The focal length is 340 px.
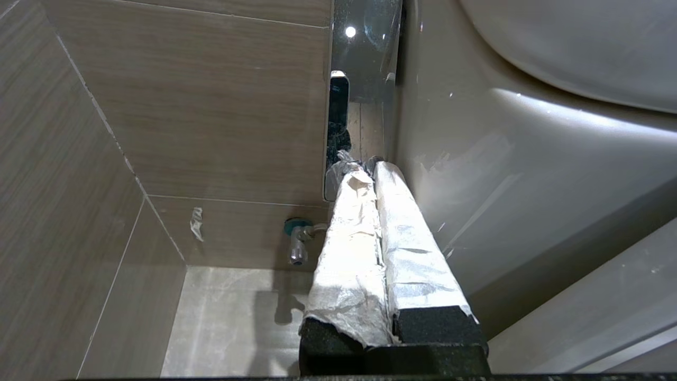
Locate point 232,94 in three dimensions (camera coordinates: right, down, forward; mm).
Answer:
(-116, -109, 376)

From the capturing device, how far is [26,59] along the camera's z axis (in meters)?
0.294

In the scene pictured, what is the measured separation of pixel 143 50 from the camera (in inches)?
12.89

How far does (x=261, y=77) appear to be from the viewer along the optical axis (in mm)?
362

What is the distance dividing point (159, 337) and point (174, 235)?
18.9 centimetres

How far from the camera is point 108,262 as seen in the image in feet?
1.449

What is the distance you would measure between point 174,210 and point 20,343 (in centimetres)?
26.2

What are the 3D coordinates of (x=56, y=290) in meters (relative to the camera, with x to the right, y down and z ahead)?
(-0.289, 0.100, 0.347)

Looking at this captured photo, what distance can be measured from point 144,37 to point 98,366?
1.329 ft

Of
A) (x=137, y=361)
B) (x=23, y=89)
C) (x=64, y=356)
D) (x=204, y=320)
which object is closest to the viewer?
(x=23, y=89)

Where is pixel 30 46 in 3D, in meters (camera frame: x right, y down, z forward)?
(-0.268, -0.128, 0.297)

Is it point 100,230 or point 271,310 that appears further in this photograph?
point 271,310

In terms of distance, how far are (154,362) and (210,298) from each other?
15.7 cm

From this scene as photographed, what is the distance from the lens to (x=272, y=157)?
1.511 feet

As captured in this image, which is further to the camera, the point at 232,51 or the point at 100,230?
the point at 100,230

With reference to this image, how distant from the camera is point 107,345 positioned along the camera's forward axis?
1.482ft

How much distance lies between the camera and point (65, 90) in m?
0.339

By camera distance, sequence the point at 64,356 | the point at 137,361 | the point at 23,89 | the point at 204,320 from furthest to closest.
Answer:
the point at 204,320 > the point at 137,361 > the point at 64,356 > the point at 23,89

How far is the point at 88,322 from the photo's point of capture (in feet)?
1.332

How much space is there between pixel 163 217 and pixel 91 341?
0.204 m

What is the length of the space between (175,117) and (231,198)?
0.540 feet

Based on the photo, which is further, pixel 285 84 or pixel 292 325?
pixel 292 325

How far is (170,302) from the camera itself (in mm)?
661
